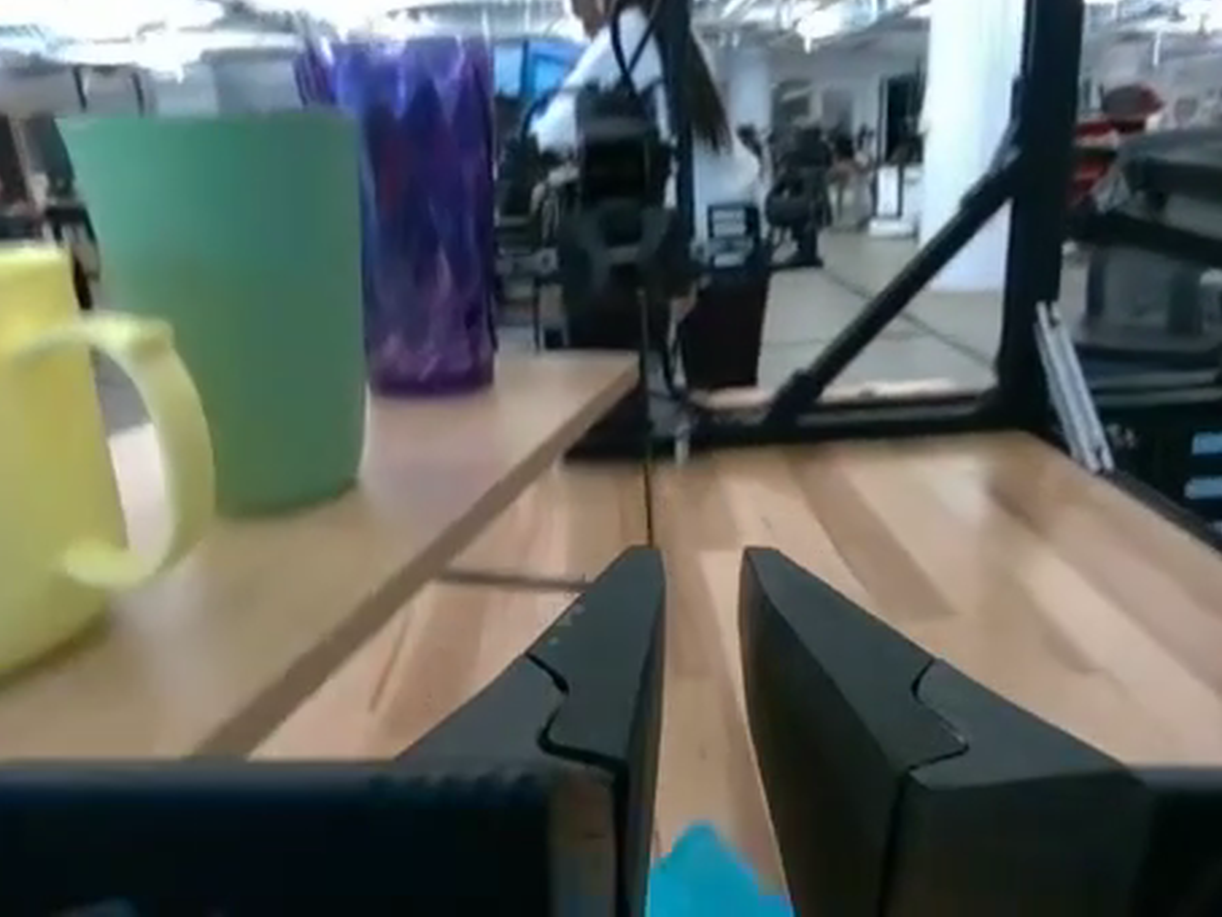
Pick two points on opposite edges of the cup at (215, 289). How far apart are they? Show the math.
Actual size: about 11.8 cm
Edge pixels: (211, 116), (221, 510)
Size in pixels = sqrt((221 - 211)^2 + (510 - 116)^2) = 394 px
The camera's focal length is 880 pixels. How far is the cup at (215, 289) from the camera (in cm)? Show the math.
Distance from the camera = focal length * actual size / size in pixels = 880 * 11.8 / 394 = 26.4 cm
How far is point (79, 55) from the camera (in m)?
4.724
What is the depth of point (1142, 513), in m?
0.593
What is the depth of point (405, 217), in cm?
38.0
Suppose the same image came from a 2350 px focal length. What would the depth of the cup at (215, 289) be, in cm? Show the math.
Distance from the camera = focal length * actual size / size in pixels = 2350 * 11.8 / 394 = 70.4 cm
